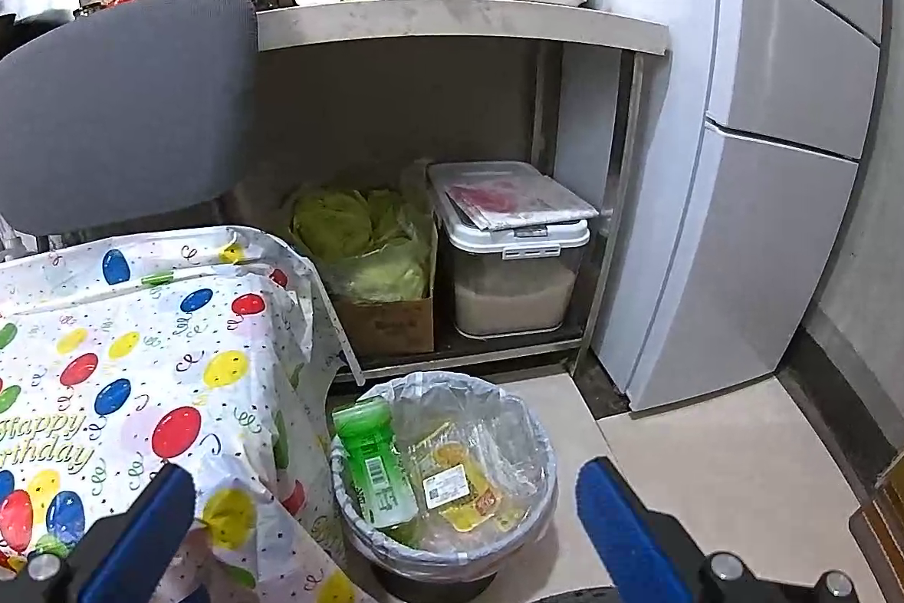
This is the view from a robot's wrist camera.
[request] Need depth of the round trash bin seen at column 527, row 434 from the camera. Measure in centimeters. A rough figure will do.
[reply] 56 centimeters
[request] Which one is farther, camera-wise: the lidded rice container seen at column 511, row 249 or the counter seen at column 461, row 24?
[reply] the lidded rice container
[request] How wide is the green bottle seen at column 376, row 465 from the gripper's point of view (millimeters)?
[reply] 64 millimeters
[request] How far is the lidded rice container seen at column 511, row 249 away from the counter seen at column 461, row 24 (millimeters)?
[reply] 375 millimeters
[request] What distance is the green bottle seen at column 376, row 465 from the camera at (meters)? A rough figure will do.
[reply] 0.52 meters
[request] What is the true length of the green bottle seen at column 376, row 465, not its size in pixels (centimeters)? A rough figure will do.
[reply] 15 centimeters
